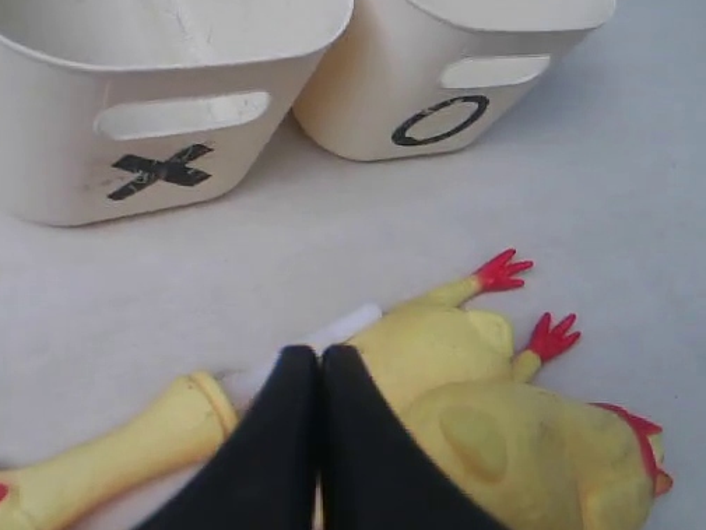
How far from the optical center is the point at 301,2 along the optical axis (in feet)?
1.131

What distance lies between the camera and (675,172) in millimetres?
636

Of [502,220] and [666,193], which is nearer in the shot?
[502,220]

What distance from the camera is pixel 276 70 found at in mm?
294

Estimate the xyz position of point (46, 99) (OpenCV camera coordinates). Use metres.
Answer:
(-0.119, -0.064, 0.259)

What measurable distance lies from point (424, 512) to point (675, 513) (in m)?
0.445

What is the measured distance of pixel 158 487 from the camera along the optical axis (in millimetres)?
331

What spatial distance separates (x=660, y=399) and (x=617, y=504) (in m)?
0.231

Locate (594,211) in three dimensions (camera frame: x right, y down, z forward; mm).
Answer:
(192, -43, 563)

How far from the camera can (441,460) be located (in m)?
0.250

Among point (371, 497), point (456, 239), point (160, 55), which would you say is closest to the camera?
point (371, 497)

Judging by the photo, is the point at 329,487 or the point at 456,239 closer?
the point at 329,487

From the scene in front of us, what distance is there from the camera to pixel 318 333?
39.8 cm

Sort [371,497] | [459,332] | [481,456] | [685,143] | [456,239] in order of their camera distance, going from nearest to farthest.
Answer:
[371,497], [481,456], [459,332], [456,239], [685,143]

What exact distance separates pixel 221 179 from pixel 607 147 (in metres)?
0.379

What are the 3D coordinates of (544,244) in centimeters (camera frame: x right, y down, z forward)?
(14.1, -1.6, 52.1)

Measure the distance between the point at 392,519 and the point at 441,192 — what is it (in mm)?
440

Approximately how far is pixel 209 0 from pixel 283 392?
39.1cm

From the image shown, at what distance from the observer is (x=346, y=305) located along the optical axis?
0.421 meters

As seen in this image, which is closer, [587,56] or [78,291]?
[78,291]

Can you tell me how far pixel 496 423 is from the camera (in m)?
0.256

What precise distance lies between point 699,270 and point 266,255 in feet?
1.221

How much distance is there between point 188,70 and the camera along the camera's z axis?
26.2 centimetres
